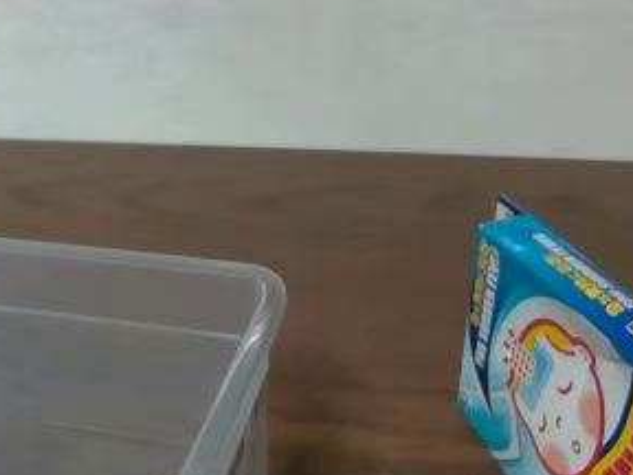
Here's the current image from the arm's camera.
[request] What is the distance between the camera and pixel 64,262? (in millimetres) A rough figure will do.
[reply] 284 millimeters
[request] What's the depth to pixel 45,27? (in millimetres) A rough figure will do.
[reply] 597 millimeters
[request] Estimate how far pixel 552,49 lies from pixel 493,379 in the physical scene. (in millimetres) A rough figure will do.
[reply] 317 millimeters
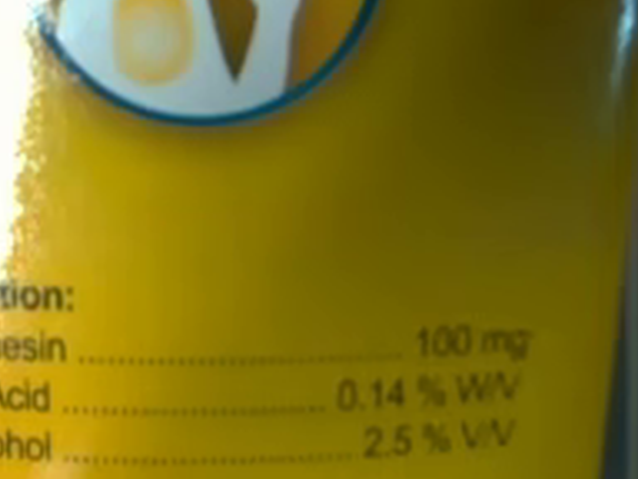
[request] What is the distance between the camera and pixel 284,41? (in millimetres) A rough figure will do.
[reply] 53 millimeters
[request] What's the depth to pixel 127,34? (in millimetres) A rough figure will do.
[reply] 52 millimeters
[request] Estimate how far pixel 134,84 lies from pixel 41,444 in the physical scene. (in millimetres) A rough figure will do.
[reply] 18 millimeters
